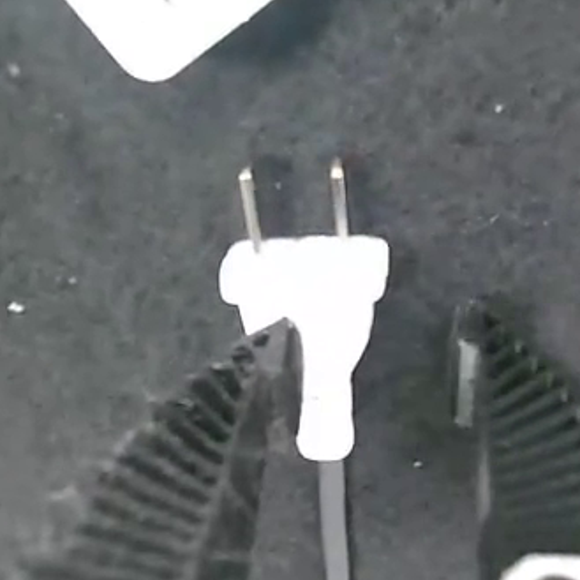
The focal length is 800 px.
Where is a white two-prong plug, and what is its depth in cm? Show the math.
Pixel: (316, 281)
Endpoints: (222, 289), (372, 320)
Size in the image = √((372 − 222)² + (320 − 289)²) = 153 px
Real size ≈ 2.3 cm
Depth = focal length × real size ÷ size in the image = 800 × 2.3 ÷ 153 = 12.0 cm
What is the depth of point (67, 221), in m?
0.12
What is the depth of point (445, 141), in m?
0.11
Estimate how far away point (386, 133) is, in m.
0.11
